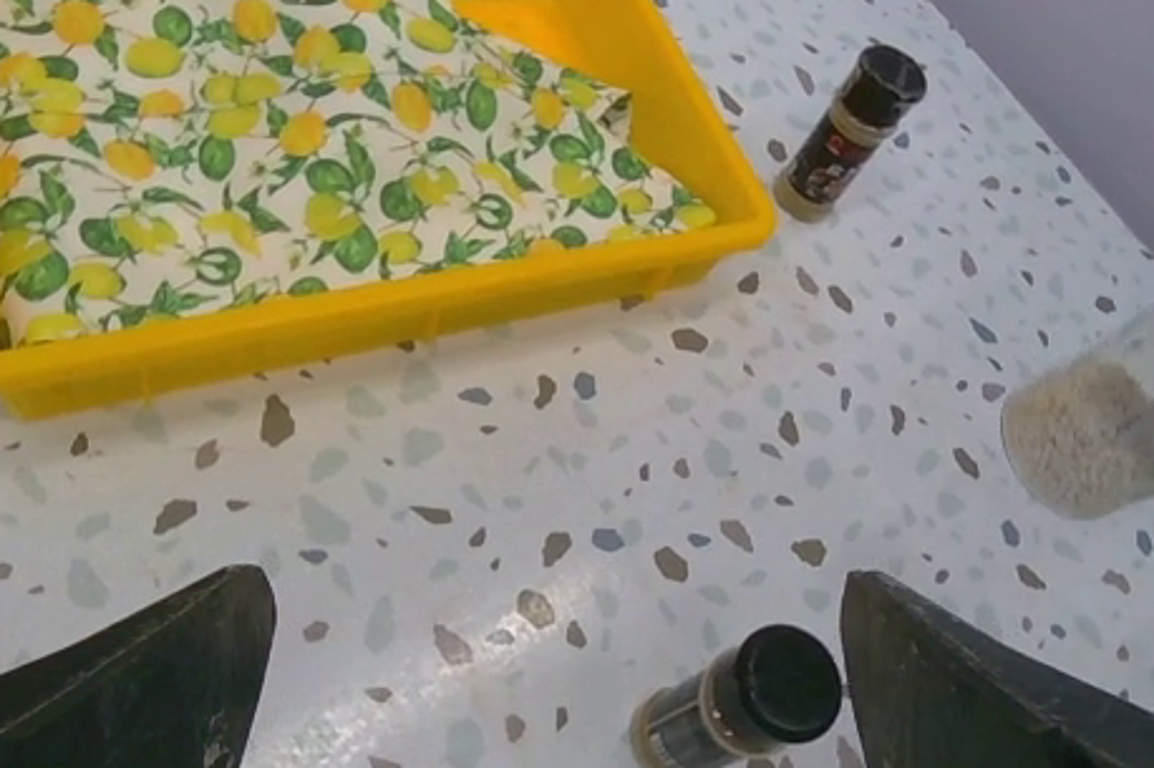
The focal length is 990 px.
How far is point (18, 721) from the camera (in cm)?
8.7
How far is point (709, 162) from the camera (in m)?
0.523
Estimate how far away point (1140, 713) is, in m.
0.092
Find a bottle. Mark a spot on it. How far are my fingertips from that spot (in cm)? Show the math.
Where the fingertips would meet: pixel (553, 591), depth ≈ 14.8 cm
Bottle: pixel (769, 696), depth ≈ 32.9 cm
Forward = object depth - fingertip depth = 32.9 - 14.8 = 18.1 cm
Right of the fingertips ≈ 6.2 cm
Down from the fingertips ≈ 6.5 cm
Straight-line distance = √(forward² + right² + down²) = √(18.1² + 6.2² + 6.5²) = 20.2 cm
